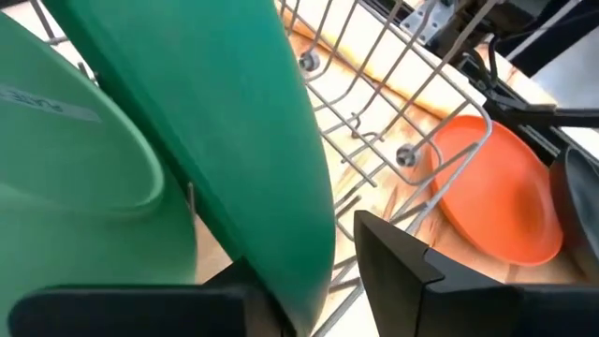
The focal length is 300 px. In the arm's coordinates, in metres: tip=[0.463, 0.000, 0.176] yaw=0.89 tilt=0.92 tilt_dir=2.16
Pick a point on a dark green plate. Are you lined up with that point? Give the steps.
Dark green plate: pixel (225, 122)
Spot straight below the gripper: (239, 291)
Gap right in the image ≈ -0.043 m
Gap up in the image ≈ 0.006 m
Image right, in the arm's axes = (cos(yaw), sin(yaw)) = (cos(0.89), sin(0.89)) = (0.629, 0.777)
Image up, in the arm's axes = (-sin(yaw), cos(yaw)) = (-0.777, 0.629)
Move = gap right × image right + gap up × image up = -0.043 × (0.629, 0.777) + 0.006 × (-0.777, 0.629) = (-0.032, -0.030) m
New position = tip + move = (0.463, 0.000) + (-0.032, -0.030) = (0.431, -0.030) m
Distance to move = √((-0.032)² + (-0.030)²) = 0.044 m
Lined up (within 0.02 m)? 0.044 ≥ 0.02, so no
